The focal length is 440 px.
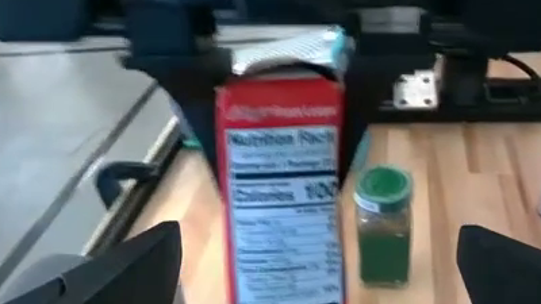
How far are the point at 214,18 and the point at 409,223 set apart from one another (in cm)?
23.9

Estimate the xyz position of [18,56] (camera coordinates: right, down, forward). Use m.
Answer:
(-1.920, -0.730, 3.381)

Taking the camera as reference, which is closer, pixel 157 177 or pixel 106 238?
pixel 106 238

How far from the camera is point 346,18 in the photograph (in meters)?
0.151

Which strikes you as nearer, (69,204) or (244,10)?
(244,10)

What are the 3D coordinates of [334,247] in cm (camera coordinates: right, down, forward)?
(2.1, 3.2, 14.5)

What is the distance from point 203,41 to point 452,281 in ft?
1.045

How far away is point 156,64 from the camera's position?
5.63 inches

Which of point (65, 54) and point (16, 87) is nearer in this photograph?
point (16, 87)

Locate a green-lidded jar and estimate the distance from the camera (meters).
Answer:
[384,222], 0.326 meters

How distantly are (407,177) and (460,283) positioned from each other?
0.117m

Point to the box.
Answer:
(277, 242)

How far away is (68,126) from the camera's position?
2405 mm

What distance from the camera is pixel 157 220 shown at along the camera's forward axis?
1.609ft

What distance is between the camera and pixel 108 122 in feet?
7.824

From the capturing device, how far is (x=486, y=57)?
0.506 meters

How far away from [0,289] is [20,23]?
1745 millimetres

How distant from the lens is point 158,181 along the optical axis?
1.789 ft

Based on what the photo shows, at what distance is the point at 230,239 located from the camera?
0.475 feet
